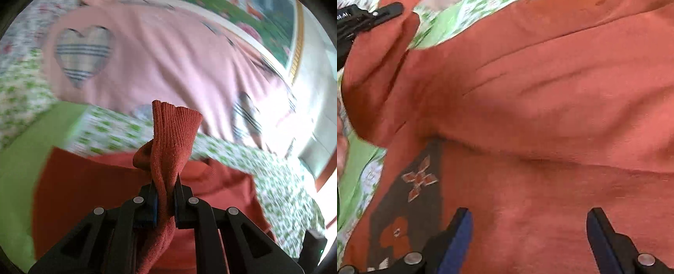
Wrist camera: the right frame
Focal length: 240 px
What's farther from the viewpoint: pixel (x=529, y=74) or the rust-red sweater at pixel (x=609, y=112)? Reply in plain English.
Between pixel (x=529, y=74) and the rust-red sweater at pixel (x=609, y=112), the greater distance from the camera belongs to pixel (x=529, y=74).
What's farther from the viewpoint: pixel (x=534, y=229) or pixel (x=468, y=155)? Reply in plain English.
Between pixel (x=534, y=229) and pixel (x=468, y=155), the greater distance from the camera belongs to pixel (x=468, y=155).
What's farther from the viewpoint: pixel (x=445, y=21) or pixel (x=531, y=95)? Reply in plain English.
Between pixel (x=445, y=21) and pixel (x=531, y=95), the greater distance from the camera belongs to pixel (x=445, y=21).
Please report the distance between the lens and pixel (x=599, y=154). Reply in plain English.
From the look of it, pixel (x=599, y=154) is 16.5cm from the camera.
For this image, determine the depth of pixel (x=567, y=238). Reply in plain English.
Pixel (x=567, y=238) is at a depth of 14.8cm.
What is the true 3D distance from pixel (x=534, y=229) to pixel (x=567, y=238)? Reply in plain English.
Taking depth into account, pixel (x=534, y=229) and pixel (x=567, y=238) are 2.5cm apart.
